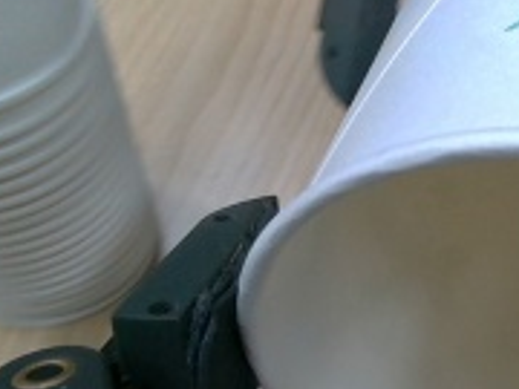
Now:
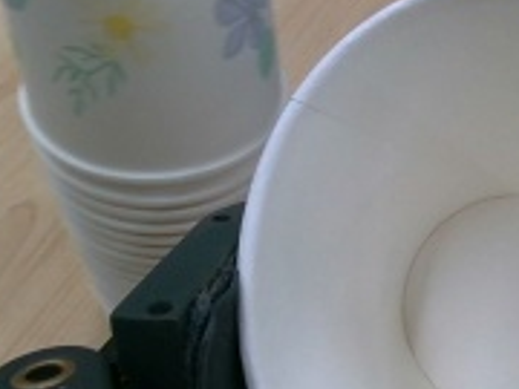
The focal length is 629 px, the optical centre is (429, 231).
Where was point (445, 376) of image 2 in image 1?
hidden
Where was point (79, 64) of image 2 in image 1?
out of view
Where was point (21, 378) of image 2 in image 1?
on the gripper
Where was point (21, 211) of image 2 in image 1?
out of view
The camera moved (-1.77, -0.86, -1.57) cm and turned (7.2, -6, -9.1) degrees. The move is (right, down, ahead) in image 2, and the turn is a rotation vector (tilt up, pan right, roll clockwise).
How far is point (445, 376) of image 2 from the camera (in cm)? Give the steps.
In image 1: hidden, so can't triangulate
Depth ≈ 11.9 cm
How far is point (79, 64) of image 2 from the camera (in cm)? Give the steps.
In image 1: out of view, so can't triangulate
Depth ≈ 14.2 cm
